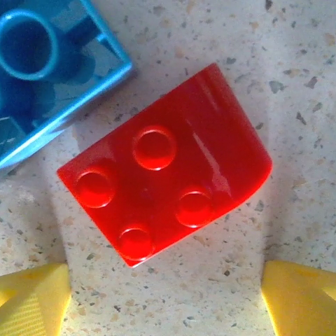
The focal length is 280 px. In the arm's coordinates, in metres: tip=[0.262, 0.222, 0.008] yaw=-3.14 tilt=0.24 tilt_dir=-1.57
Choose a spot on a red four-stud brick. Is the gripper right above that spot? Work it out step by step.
Red four-stud brick: pixel (164, 185)
Spot straight below the gripper: (166, 272)
Offset right in the picture ≈ 0.000 m
Offset up in the picture ≈ 0.037 m
Picture right, in the arm's axes = (cos(yaw), sin(yaw)) = (cos(-3.14), sin(-3.14)) = (-1.000, -0.002)
Picture up, in the arm's axes = (-sin(yaw), cos(yaw)) = (0.002, -1.000)
Move = offset right × picture right + offset up × picture up = 0.000 × (-1.000, -0.002) + 0.037 × (0.002, -1.000) = (0.000, -0.037) m
New position = tip + move = (0.262, 0.222) + (0.000, -0.037) = (0.262, 0.185) m
Length of the move = √(0.000² + (-0.037)²) = 0.037 m
Lined up (within 0.02 m)? 0.037 ≥ 0.02, so no
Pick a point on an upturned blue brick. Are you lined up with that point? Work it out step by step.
Upturned blue brick: pixel (7, 77)
Spot straight below the gripper: (166, 272)
Offset right in the picture ≈ -0.035 m
Offset up in the picture ≈ 0.061 m
Picture right, in the arm's axes = (cos(yaw), sin(yaw)) = (cos(-3.14), sin(-3.14)) = (-1.000, -0.002)
Picture up, in the arm's axes = (-sin(yaw), cos(yaw)) = (0.002, -1.000)
Move = offset right × picture right + offset up × picture up = -0.035 × (-1.000, -0.002) + 0.061 × (0.002, -1.000) = (0.035, -0.061) m
New position = tip + move = (0.262, 0.222) + (0.035, -0.061) = (0.297, 0.161) m
Length of the move = √(0.035² + (-0.061)²) = 0.070 m
Lined up (within 0.02 m)? 0.070 ≥ 0.02, so no
